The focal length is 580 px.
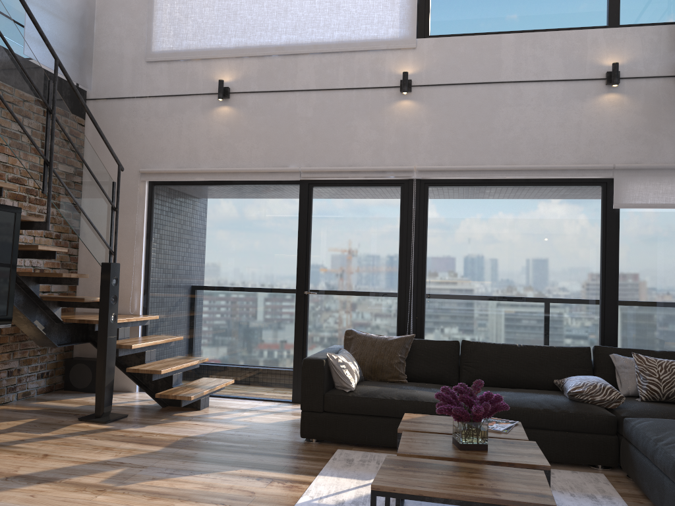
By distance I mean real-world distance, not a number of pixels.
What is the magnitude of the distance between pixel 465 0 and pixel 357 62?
109cm

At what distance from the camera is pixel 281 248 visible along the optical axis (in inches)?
214

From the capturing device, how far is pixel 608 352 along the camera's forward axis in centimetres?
431

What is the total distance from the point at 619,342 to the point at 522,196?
1448 millimetres

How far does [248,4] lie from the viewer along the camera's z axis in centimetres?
553

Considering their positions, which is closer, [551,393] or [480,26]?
[551,393]

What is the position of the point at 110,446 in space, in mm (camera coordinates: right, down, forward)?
(-1467, 1192, 3776)

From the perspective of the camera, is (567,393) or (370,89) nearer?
(567,393)

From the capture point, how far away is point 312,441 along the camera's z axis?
401 cm

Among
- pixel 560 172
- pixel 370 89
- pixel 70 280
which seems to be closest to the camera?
pixel 70 280

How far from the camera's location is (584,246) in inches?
193

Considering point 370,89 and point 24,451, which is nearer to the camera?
point 24,451

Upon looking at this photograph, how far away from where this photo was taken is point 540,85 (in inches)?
195

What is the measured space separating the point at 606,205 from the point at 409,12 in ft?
7.86

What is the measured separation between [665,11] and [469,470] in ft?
14.5

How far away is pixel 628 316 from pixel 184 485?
3.71 meters

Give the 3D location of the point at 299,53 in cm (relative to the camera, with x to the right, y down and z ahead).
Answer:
(-35, -193, 540)

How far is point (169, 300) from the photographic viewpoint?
18.5ft

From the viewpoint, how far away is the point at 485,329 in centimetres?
504

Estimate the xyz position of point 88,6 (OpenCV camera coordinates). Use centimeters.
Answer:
(-245, -251, 576)

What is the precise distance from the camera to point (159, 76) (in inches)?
224

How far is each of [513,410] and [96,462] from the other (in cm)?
256

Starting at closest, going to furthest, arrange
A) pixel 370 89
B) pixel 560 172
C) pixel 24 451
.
pixel 24 451 < pixel 560 172 < pixel 370 89
